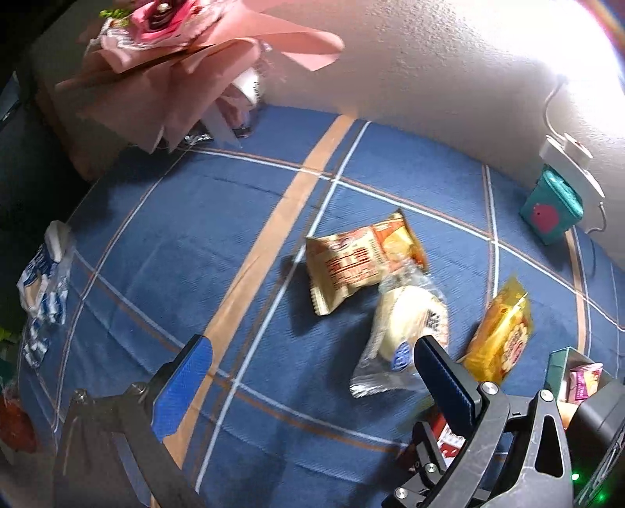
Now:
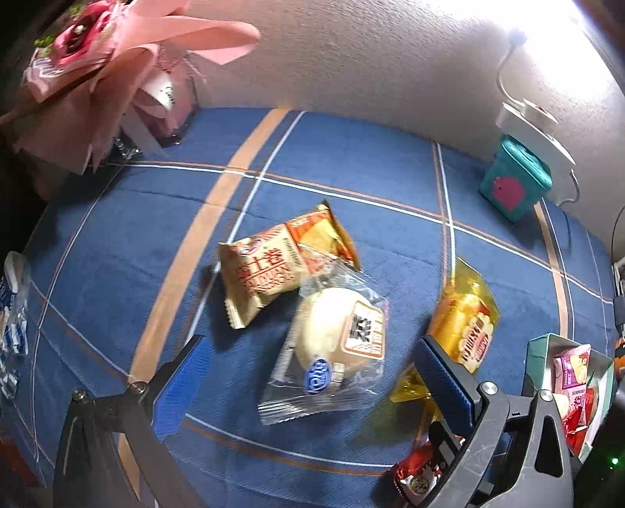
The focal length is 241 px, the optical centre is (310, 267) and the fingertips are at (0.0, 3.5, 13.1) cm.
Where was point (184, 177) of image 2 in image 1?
[259, 170]
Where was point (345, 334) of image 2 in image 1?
[421, 323]
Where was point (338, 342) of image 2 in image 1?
[417, 330]
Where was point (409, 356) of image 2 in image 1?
[458, 353]
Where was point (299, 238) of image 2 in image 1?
[382, 241]
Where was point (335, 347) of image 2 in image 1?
[415, 333]
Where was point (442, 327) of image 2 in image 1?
[493, 329]
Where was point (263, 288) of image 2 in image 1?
[351, 280]
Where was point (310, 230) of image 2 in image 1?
[391, 235]
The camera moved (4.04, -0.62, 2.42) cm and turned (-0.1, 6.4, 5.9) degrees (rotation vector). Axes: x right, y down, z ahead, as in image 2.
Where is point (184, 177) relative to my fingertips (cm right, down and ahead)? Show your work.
Match in image 1: (259, 170)
Lens distortion: too large to triangulate
Estimated depth: about 23.1 cm
Right of the camera: about -14.2 cm
Down from the camera: about -10.2 cm
From the fingertips = (right, down, depth) - fingertips = (-14.2, -10.2, 23.1) - (0.0, 3.5, 13.1) = (-14.2, -13.7, 10.0) cm
Would closing now pinch that exact spot? no
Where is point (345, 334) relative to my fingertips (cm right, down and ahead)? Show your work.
Match in image 1: (421, 323)
Lens distortion: too large to triangulate
Estimated depth: about 12.3 cm
Right of the camera = (x - centre x) * depth / focal length = (345 - 310) * 12.3 / 241 = 1.8 cm
Down from the camera = (y - centre y) * depth / focal length = (334 - 267) * 12.3 / 241 = 3.4 cm
From the fingertips = (right, down, depth) - fingertips = (1.8, 3.4, 12.3) - (0.0, 3.5, 13.1) = (1.8, -0.1, -0.8) cm
Would closing now pinch that exact spot? yes
